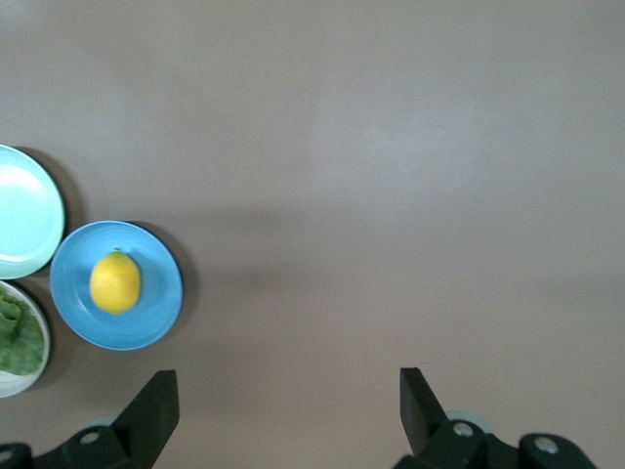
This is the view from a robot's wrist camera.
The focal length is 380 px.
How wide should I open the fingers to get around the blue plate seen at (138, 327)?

0.196 metres.

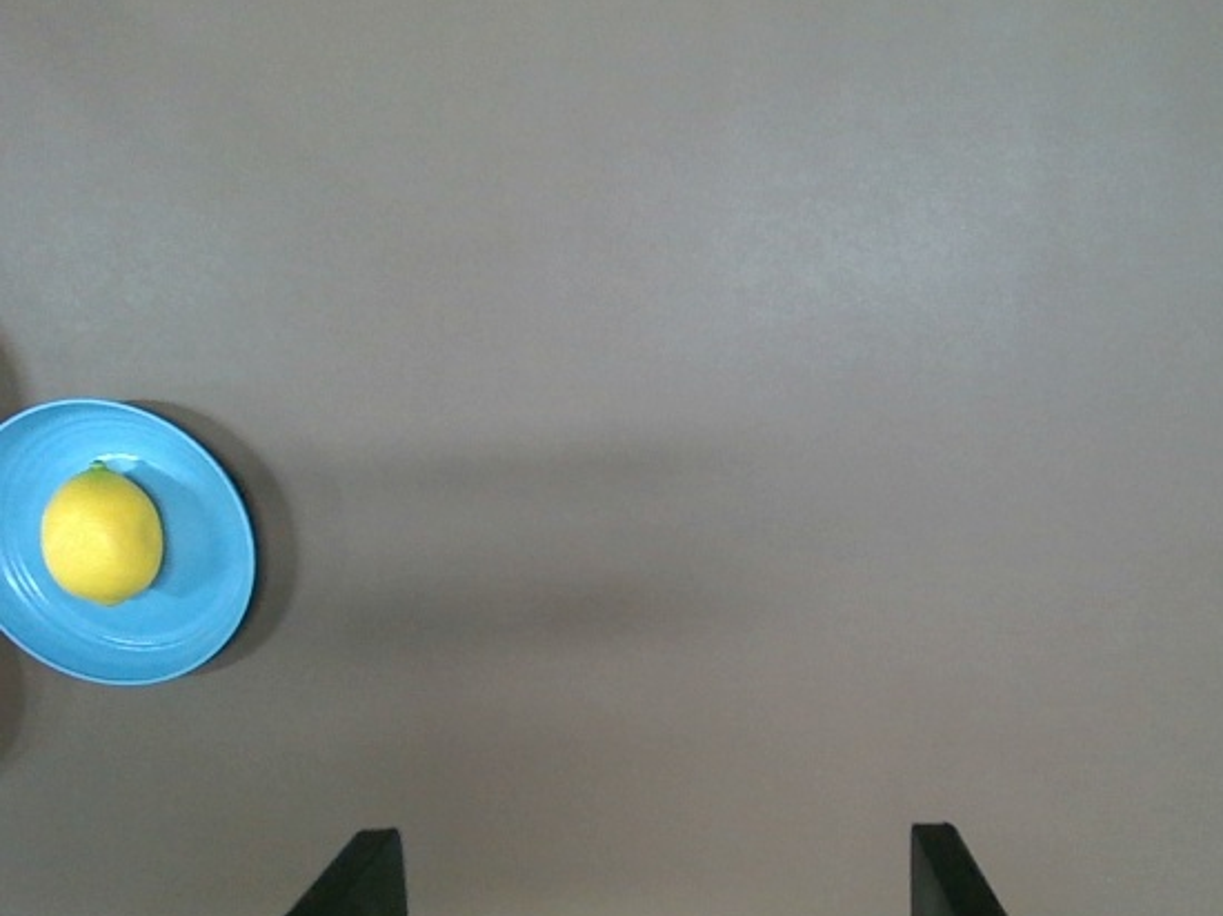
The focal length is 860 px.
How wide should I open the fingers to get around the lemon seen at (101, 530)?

0.077 metres.

